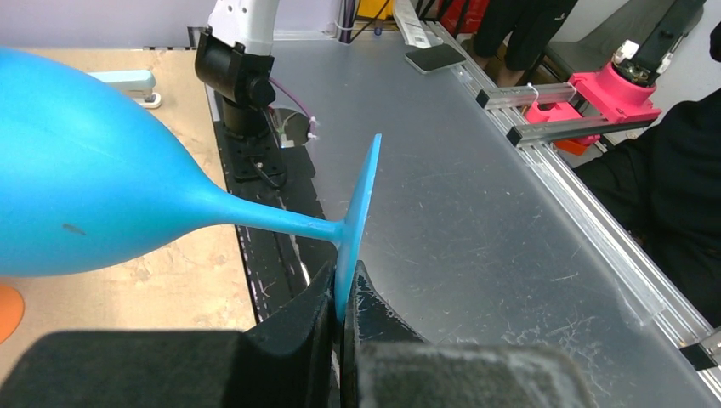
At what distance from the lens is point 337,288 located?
11.4 centimetres

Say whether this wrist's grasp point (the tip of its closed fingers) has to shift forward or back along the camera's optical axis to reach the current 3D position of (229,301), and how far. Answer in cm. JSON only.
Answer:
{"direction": "forward", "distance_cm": 25.2}

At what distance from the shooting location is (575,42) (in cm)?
223.2

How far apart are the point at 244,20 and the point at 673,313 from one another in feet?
2.274

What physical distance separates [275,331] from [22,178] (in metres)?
0.085

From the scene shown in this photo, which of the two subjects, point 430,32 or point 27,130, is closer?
point 27,130

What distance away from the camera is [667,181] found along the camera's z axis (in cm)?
74.4

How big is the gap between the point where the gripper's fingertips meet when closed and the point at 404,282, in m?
0.319

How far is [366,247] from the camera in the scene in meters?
0.473

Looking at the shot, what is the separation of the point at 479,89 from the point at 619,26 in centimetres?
191.8

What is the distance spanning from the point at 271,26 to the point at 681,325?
0.679 metres

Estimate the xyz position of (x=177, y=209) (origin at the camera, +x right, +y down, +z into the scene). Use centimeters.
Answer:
(-6.3, 0.1, 12.2)

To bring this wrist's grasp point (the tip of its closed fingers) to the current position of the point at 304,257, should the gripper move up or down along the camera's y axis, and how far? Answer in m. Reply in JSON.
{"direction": "down", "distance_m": 0.036}

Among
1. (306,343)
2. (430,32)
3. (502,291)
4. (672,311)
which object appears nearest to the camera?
(306,343)

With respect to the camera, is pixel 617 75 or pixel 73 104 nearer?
pixel 73 104

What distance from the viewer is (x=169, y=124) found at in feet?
1.769

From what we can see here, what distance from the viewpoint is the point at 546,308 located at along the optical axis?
47.7 cm

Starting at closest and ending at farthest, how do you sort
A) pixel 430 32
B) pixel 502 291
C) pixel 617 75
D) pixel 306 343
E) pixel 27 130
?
pixel 306 343 < pixel 27 130 < pixel 502 291 < pixel 617 75 < pixel 430 32

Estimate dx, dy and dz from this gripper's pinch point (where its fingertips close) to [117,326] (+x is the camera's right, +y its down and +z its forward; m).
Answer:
(-0.239, 0.094, 0.211)

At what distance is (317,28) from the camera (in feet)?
2.529

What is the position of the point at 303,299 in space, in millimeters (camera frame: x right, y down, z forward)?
(-18, 26, 104)

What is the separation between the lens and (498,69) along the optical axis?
201.0 centimetres

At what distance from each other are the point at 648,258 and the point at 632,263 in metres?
0.039

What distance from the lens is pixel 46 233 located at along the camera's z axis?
10.4 centimetres

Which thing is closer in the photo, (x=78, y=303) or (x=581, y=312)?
(x=78, y=303)

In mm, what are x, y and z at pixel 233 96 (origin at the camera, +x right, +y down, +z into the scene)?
(-161, -135, 443)

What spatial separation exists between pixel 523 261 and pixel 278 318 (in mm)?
497
